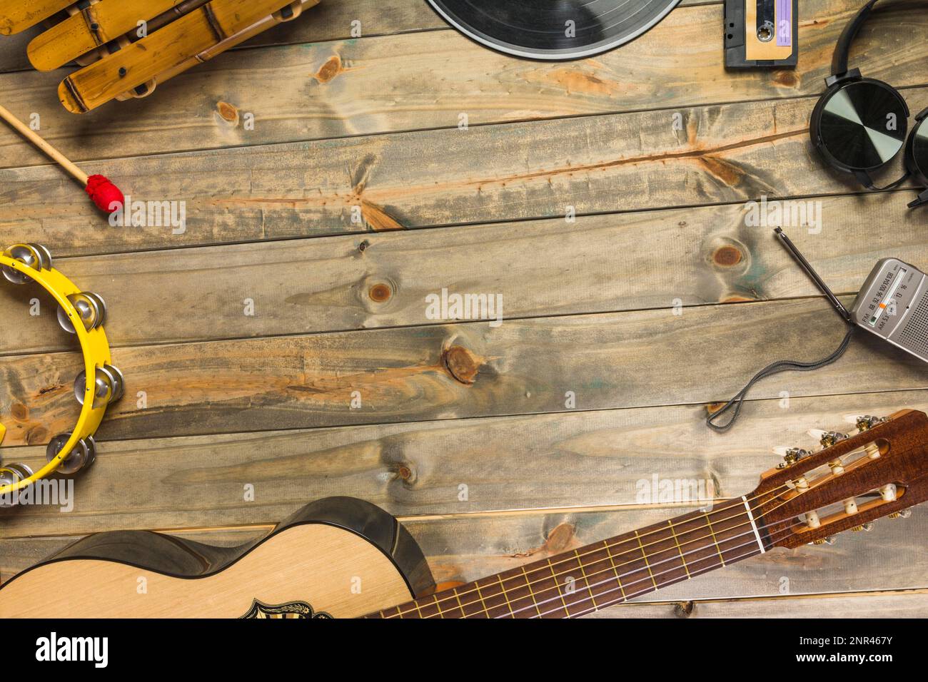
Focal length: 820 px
From one end to the other, the radio antenna is roughly 4.1 inches.
The span of the guitar neck from edge to edge is 2.0 inches.
From where the picture was taken, the guitar neck is about 26.3 inches away.
